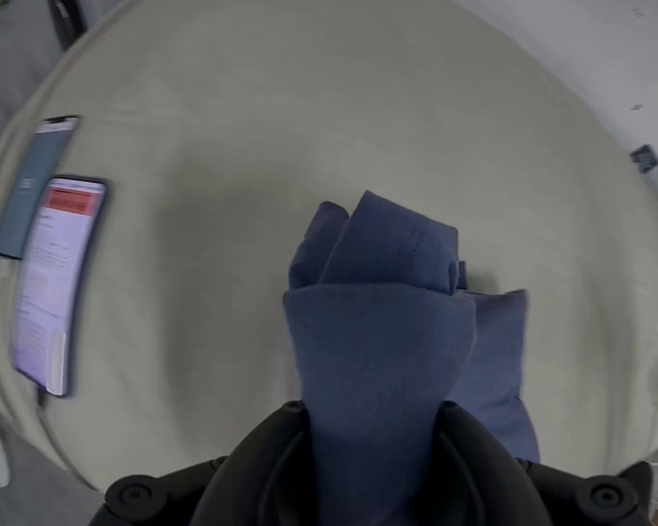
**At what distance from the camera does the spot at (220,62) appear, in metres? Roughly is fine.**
Estimated at 0.21 metres.

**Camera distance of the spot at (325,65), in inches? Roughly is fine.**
9 inches, roughly.

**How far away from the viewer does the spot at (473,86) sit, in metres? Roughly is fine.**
It's roughly 0.26 metres from the lens.

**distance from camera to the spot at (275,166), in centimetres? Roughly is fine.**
Somewhere near 19 centimetres.

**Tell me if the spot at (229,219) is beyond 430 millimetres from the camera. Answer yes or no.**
no

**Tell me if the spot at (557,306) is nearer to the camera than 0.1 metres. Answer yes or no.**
no

